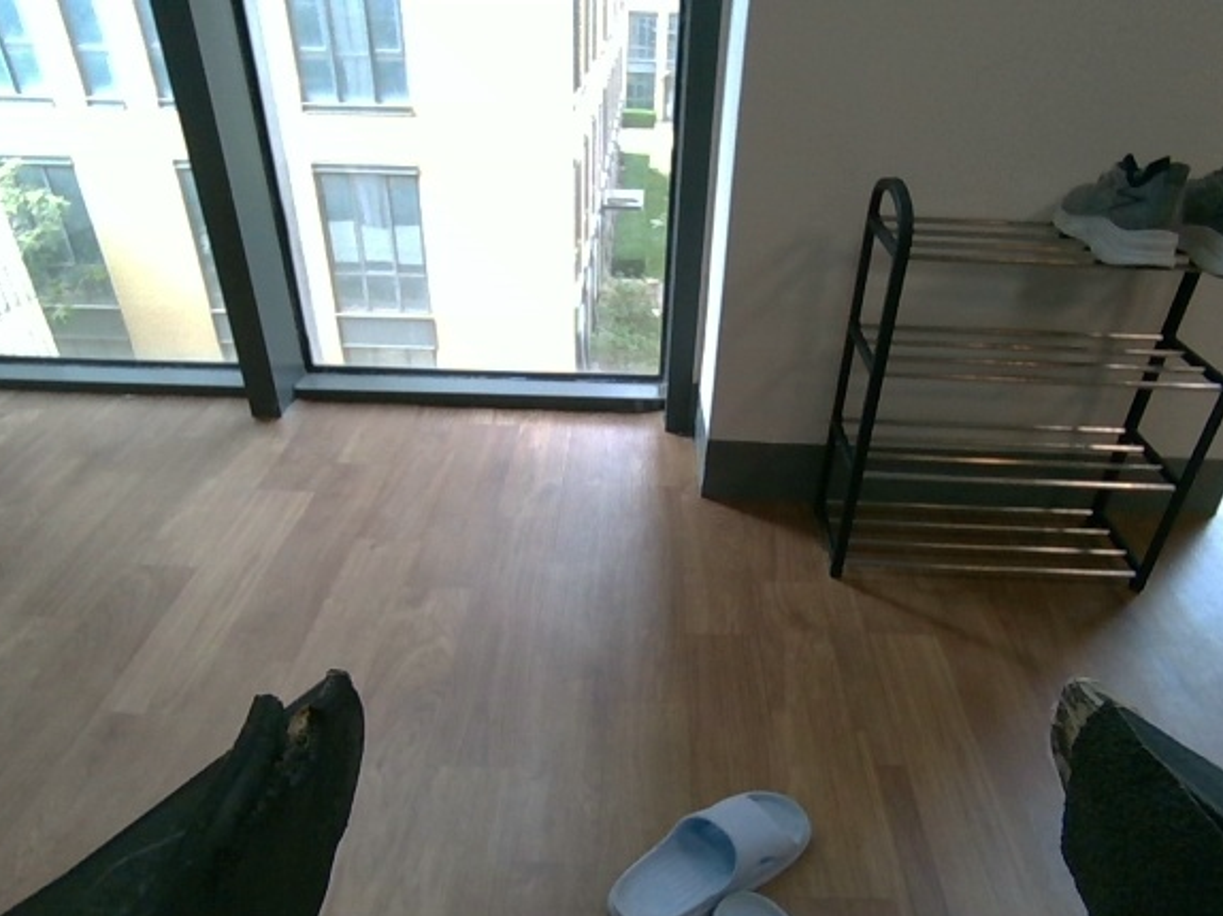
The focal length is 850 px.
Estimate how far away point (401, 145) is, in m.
1.673
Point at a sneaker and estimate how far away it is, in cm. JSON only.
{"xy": [1123, 214], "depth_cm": 99.4}
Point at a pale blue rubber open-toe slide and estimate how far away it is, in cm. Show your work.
Location: (731, 846)
Edges: (680, 820), (724, 893)
Apparent size = sqrt((724 - 680)^2 + (893 - 820)^2) = 85 px
Actual size ≈ 7.8 cm
Depth = focal length * actual size / apparent size = 850 * 7.8 / 85 = 78.0 cm
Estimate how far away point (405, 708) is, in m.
0.982
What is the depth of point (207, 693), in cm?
100.3
